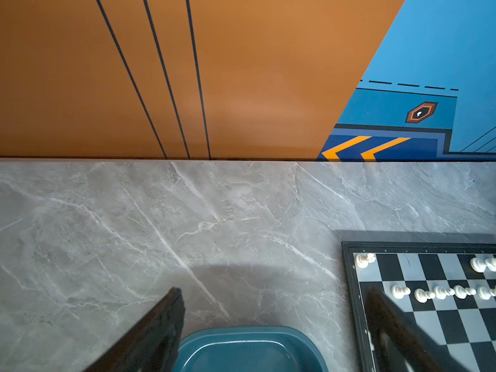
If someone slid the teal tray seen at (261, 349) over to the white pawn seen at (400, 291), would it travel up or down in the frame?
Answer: up
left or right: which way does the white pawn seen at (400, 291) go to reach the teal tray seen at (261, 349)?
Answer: left
